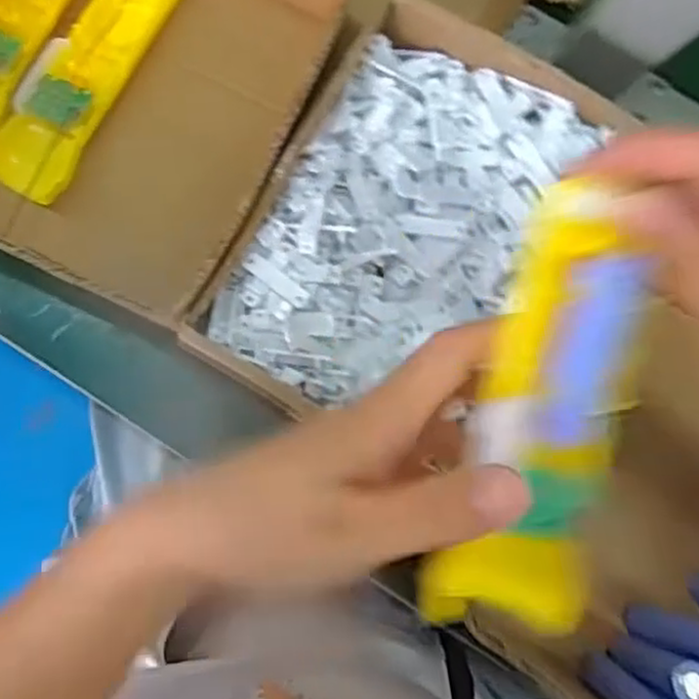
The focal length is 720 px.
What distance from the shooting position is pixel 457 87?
391 mm

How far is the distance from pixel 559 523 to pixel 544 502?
0.054 feet

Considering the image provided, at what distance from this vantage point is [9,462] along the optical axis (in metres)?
1.121

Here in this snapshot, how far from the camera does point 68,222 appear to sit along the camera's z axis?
0.383 m

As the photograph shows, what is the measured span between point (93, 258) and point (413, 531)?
0.802 ft

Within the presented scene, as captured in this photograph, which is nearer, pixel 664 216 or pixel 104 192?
pixel 664 216

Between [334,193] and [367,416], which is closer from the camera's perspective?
[367,416]

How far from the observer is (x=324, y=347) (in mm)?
371

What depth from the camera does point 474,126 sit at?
0.392m

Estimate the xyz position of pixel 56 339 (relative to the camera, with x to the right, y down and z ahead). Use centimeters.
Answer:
(-17.2, -0.6, 39.8)

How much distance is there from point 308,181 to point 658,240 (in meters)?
0.165

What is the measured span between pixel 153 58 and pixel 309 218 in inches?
5.32

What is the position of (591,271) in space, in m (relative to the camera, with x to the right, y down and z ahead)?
(0.077, -0.028, 0.265)

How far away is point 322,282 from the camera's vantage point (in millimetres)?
367

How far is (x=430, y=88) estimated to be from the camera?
1.274ft

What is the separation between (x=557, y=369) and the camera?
0.883 feet

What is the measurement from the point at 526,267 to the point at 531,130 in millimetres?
143

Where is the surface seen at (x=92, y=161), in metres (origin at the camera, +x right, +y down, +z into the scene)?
(-0.146, -0.107, 0.382)

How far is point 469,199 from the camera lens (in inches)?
15.45

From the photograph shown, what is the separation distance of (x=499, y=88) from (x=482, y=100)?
0.036ft
